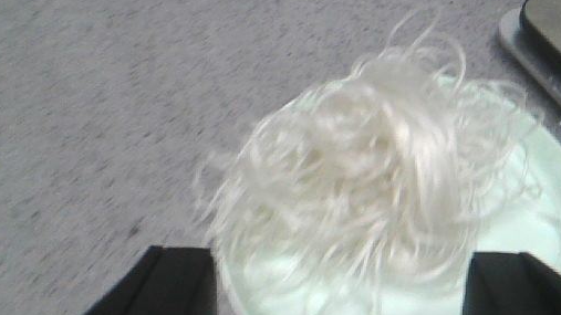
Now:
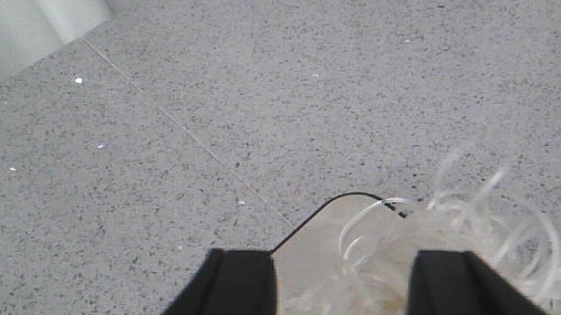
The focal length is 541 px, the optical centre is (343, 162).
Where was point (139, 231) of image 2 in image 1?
out of view
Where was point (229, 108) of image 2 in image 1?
out of view
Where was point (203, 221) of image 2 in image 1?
out of view
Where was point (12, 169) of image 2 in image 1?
out of view
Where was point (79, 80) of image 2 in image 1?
out of view
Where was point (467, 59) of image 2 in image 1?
out of view
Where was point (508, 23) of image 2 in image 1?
out of view
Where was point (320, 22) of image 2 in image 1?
out of view
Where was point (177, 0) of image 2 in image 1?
out of view
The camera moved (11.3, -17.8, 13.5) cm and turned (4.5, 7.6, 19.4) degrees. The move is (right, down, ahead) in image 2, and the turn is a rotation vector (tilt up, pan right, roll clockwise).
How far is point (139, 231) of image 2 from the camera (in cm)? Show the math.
In image 1: out of view, so can't triangulate
Depth by eye ≈ 30.9 cm
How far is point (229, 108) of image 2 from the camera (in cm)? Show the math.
In image 1: out of view, so can't triangulate
Depth by eye ≈ 36.5 cm
